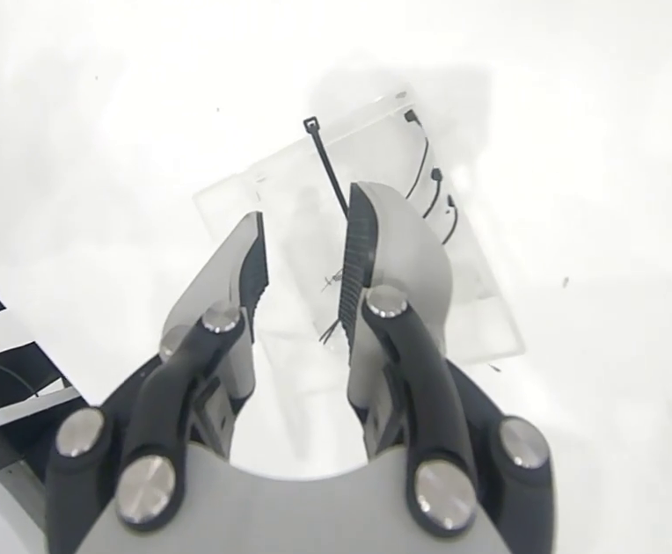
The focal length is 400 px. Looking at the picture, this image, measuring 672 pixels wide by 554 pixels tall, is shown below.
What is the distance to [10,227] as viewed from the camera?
0.244 metres

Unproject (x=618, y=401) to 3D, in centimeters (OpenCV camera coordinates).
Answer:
(10.8, 4.5, 17.4)

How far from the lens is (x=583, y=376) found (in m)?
0.174

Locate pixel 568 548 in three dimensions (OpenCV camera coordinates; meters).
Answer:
(0.099, 0.114, 0.205)

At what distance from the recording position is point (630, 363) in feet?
0.549

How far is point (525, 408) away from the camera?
0.611ft

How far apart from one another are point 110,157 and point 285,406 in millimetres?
170

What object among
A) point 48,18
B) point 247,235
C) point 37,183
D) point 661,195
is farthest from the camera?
point 37,183

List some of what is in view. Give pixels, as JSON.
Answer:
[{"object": "zip tie", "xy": [322, 156]}, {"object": "clear tray", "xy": [476, 297]}]

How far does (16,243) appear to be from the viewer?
24.7cm

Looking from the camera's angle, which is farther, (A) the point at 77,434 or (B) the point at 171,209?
(B) the point at 171,209

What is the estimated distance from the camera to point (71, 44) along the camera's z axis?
0.600ft

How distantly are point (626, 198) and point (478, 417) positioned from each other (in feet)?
0.393

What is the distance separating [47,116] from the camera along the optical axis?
0.204m

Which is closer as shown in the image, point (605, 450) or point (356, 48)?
point (356, 48)

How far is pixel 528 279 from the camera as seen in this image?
16.5cm

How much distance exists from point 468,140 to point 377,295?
0.102 meters
